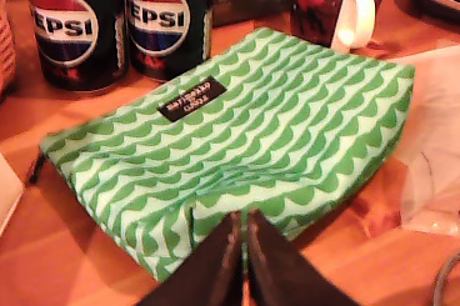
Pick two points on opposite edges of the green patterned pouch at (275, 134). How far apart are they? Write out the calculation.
True size ~ 22.5 cm
Endpoints: (97, 224), (410, 66)
Size in pixels = sqrt((410 - 97)**2 + (224 - 66)**2) = 351 px
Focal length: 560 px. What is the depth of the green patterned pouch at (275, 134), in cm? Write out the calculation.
Distance from the camera = focal length * true size / size in pixels = 560 * 22.5 / 351 = 35.9 cm
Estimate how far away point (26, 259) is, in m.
0.320
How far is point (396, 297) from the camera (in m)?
0.312
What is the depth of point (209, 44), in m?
0.446
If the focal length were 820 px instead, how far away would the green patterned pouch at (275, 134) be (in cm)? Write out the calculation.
Distance from the camera = focal length * true size / size in pixels = 820 * 22.5 / 351 = 52.6 cm
